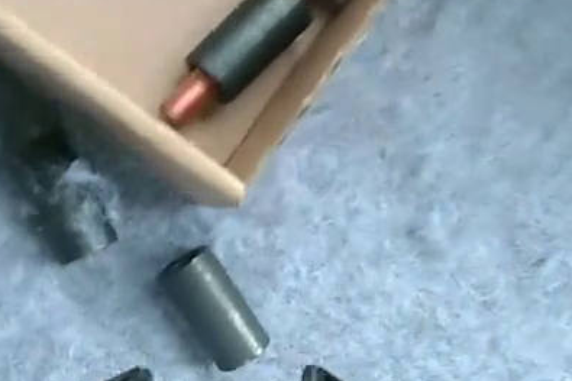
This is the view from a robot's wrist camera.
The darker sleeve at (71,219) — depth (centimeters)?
Depth: 17.5 centimeters.
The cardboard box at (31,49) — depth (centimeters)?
Depth: 13.6 centimeters.
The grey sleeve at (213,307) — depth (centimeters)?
Depth: 18.5 centimeters.
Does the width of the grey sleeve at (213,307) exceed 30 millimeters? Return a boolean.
false
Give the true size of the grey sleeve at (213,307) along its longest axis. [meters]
About 0.036 meters.
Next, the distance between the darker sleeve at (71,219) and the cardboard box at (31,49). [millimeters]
Around 51 millimeters, point to point.
